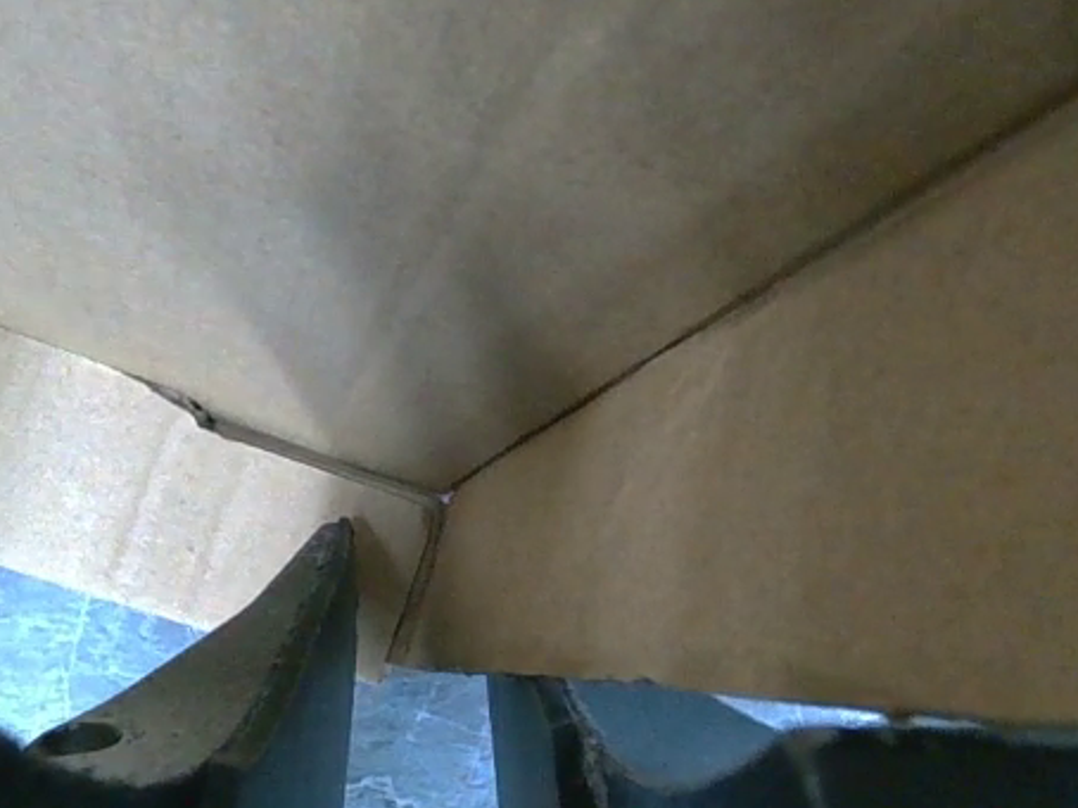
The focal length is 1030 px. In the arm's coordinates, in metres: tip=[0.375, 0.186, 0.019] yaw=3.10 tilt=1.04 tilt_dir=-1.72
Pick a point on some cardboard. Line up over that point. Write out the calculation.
Cardboard: at (1022, 483)
Where the gripper would land: (411, 544)
Error right in the picture: about 0.010 m
Error up in the picture: about -0.001 m
Picture right, in the arm's axes = (cos(yaw), sin(yaw)) = (cos(3.10), sin(3.10)) = (-0.999, 0.042)
Picture up, in the arm's axes = (-sin(yaw), cos(yaw)) = (-0.042, -0.999)
Move = error right * picture right + error up * picture up = 0.010 * (-0.999, 0.042) + (-0.001) * (-0.042, -0.999) = (-0.010, 0.001) m
Target = tip + move = (0.375, 0.186) + (-0.010, 0.001) = (0.365, 0.187) m
Distance to move = sqrt((-0.010)^2 + 0.001^2) = 0.010 m
Lined up before the move (within 0.02 m)? 0.010 < 0.02, so yes
